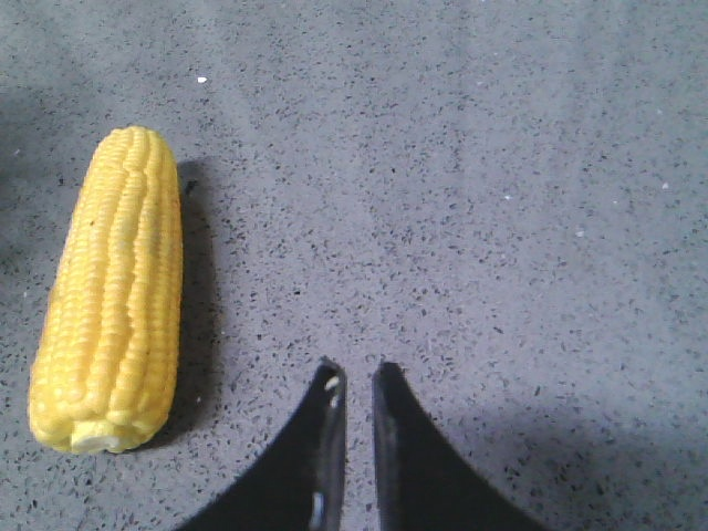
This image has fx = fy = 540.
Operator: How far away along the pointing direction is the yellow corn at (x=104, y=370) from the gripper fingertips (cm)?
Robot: 6.1 cm.
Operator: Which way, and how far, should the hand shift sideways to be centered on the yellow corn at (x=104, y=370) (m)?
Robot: 0.085 m left.
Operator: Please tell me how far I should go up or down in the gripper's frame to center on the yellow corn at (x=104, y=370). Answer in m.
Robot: 0.030 m down.
